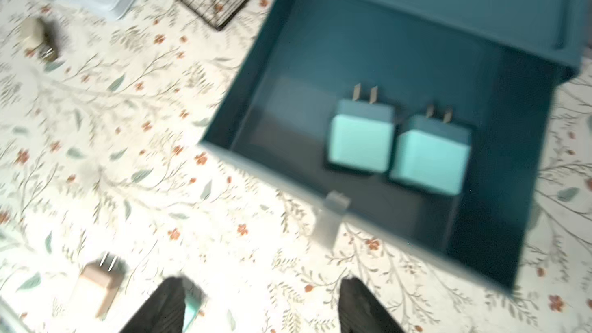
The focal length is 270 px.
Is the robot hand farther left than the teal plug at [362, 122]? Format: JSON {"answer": true}
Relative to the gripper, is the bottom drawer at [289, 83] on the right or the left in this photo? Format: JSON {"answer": "right"}
